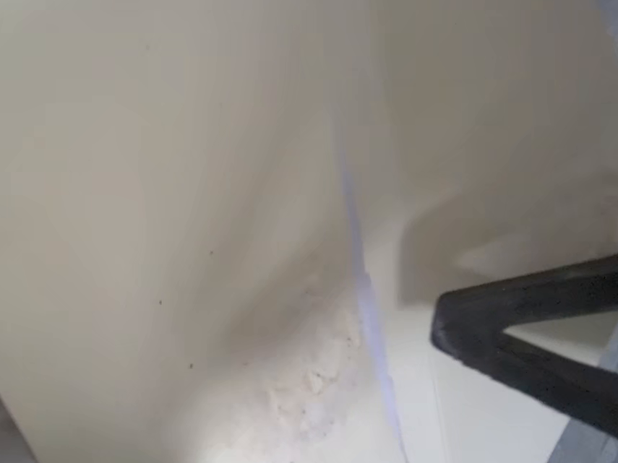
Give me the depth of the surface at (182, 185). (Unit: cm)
The depth is 9.3 cm.
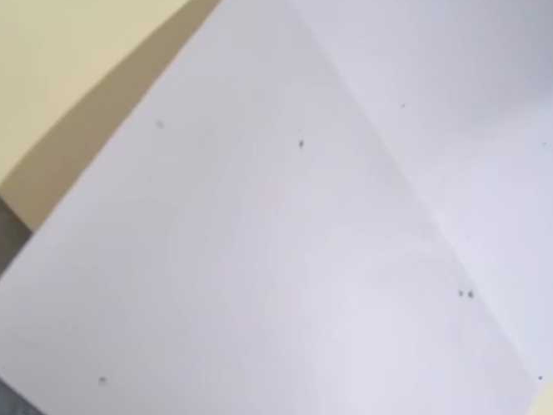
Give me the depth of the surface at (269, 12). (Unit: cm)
The depth is 11.6 cm.
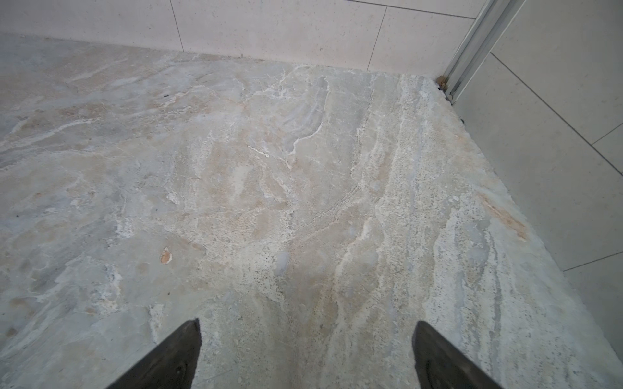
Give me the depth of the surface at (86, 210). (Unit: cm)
The depth is 17.9 cm.
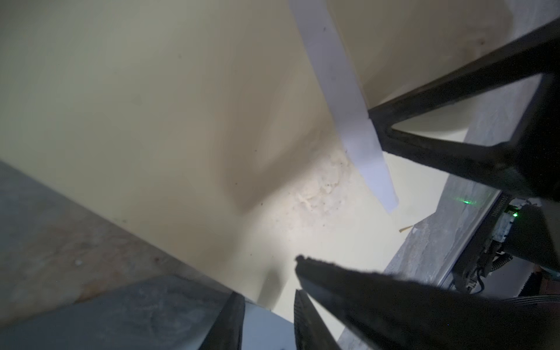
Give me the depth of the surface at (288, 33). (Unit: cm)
The depth is 7.3 cm.
